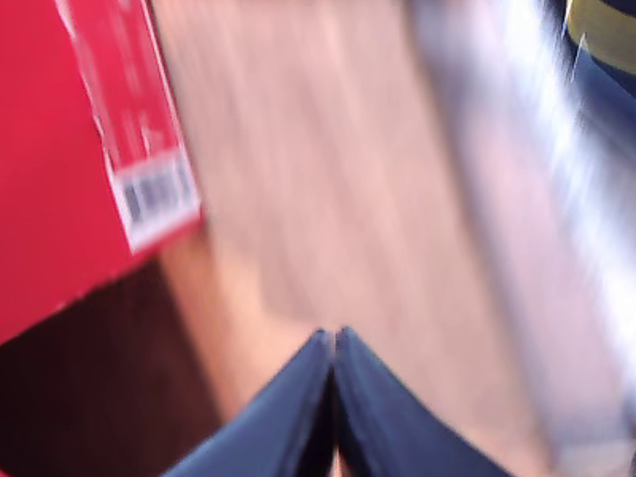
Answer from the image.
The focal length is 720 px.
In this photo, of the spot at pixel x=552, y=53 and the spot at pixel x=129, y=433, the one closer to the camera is the spot at pixel x=552, y=53.
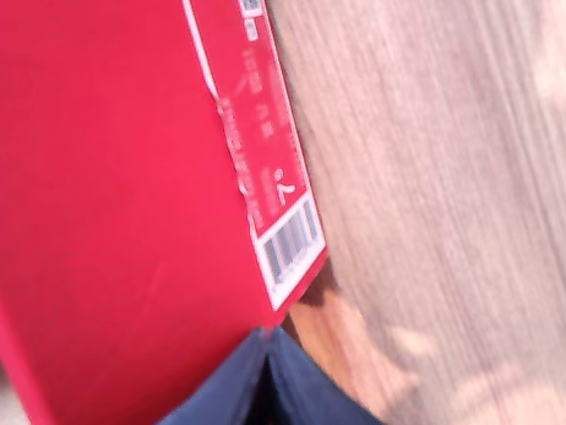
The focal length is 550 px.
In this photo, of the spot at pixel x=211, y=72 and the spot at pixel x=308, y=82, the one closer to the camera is the spot at pixel x=211, y=72.
